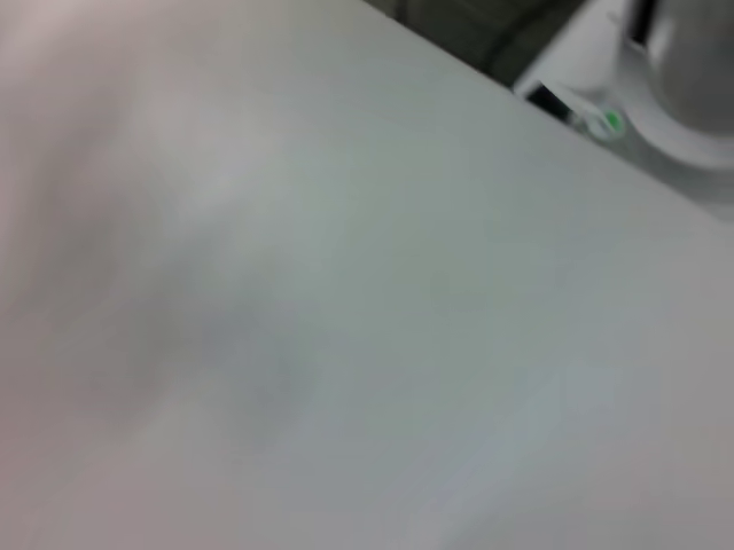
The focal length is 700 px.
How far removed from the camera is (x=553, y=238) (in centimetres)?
31.7

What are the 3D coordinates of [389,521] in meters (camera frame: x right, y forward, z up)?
(0.013, 0.297, -0.103)

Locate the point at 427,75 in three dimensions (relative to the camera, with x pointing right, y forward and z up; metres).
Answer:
(0.035, 0.363, 0.105)

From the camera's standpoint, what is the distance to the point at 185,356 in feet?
1.140

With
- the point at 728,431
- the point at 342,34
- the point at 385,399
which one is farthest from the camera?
the point at 342,34

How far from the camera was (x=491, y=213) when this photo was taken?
1.080 feet

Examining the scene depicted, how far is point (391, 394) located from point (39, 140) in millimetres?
267

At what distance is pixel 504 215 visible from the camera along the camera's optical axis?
327 millimetres

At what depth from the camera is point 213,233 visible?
36.6 cm

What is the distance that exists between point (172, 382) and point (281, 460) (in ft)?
0.230

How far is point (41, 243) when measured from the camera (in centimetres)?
39.3

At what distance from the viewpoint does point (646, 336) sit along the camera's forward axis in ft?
0.961

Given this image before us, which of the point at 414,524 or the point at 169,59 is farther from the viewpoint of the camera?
the point at 169,59

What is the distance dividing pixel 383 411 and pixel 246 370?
7.1 cm

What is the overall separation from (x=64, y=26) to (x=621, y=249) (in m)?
0.360

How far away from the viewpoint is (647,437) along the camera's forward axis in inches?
11.06

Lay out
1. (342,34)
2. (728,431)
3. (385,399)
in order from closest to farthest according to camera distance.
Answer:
(728,431), (385,399), (342,34)

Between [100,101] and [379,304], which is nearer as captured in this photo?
[379,304]

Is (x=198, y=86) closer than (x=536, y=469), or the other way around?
(x=536, y=469)

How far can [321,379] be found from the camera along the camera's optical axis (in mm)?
324

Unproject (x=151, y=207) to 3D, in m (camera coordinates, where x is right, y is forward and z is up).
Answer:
(-0.113, 0.382, 0.038)

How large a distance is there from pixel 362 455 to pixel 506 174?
147mm

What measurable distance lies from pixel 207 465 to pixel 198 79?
8.52 inches
